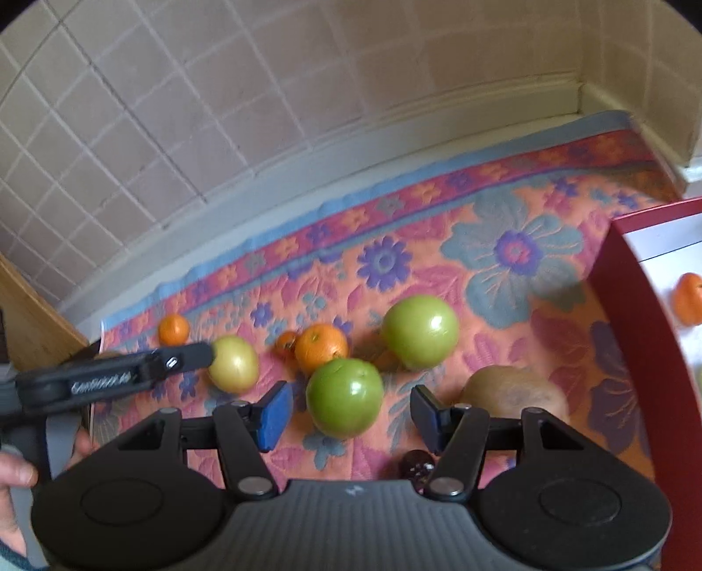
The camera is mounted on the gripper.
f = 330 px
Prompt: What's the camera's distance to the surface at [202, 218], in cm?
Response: 37.0 cm from the camera.

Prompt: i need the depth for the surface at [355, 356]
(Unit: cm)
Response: 24.9 cm.

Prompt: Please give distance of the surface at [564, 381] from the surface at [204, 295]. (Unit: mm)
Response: Close to 355 mm.

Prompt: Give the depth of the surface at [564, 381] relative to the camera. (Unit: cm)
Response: It's roughly 18.5 cm from the lens.

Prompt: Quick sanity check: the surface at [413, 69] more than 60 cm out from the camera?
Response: No

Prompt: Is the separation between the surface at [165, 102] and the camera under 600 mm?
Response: Yes

